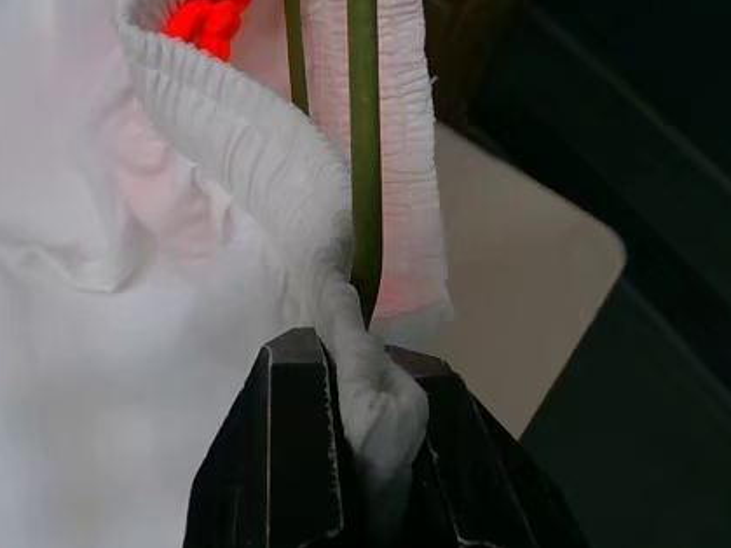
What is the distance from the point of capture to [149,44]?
103 millimetres

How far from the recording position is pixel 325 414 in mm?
66

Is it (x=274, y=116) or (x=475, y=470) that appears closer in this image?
(x=475, y=470)

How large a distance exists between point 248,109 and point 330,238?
0.084 feet

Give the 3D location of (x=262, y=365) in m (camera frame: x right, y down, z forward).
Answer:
(-0.011, 0.010, 0.073)

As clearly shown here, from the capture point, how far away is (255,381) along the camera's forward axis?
0.072 metres

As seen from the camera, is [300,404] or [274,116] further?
[274,116]

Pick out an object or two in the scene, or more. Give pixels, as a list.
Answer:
- hanger (358,93)

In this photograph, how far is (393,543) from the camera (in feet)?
0.208

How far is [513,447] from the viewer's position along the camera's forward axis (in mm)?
68

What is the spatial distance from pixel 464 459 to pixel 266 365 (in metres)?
0.023

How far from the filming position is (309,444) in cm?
6.3

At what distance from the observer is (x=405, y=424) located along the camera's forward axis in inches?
2.54

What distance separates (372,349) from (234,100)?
4.7 centimetres

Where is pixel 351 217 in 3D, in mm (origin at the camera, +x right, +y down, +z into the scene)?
(-2, -7, 87)

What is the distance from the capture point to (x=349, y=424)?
2.59 inches

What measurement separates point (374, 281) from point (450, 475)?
30mm
